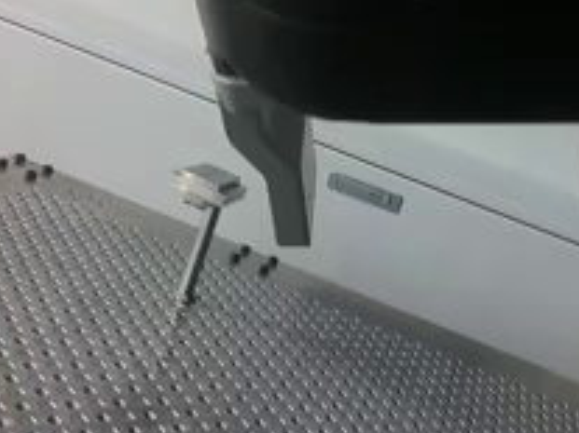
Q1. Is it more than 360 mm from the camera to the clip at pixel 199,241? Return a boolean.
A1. True

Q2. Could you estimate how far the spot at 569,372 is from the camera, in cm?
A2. The depth is 122.9 cm.

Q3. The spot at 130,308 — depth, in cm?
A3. It's 65.4 cm away.

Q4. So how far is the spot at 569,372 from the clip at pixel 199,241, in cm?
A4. Around 76.1 cm.

